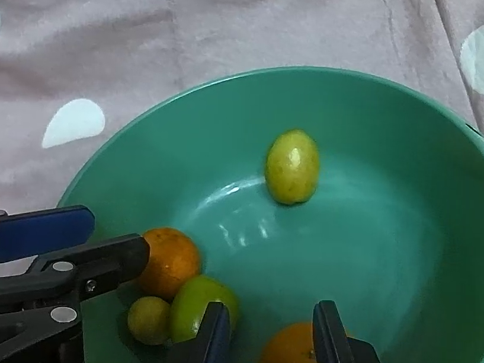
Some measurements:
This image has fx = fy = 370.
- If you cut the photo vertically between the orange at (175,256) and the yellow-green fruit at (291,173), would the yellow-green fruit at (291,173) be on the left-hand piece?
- no
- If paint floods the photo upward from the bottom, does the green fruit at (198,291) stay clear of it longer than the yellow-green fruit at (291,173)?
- no
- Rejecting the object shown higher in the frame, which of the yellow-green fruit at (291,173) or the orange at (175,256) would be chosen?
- the orange
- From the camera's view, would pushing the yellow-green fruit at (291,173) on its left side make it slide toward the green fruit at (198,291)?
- no
